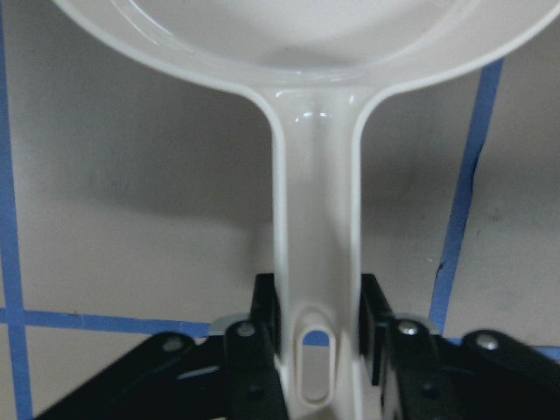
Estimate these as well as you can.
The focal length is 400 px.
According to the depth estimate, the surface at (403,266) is 22.6 centimetres from the camera.
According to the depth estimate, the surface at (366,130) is 21.0 centimetres from the camera.
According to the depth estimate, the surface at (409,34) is 17.4 centimetres from the camera.
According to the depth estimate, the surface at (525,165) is 21.6 centimetres from the camera.
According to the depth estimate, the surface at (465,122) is 21.1 centimetres from the camera.
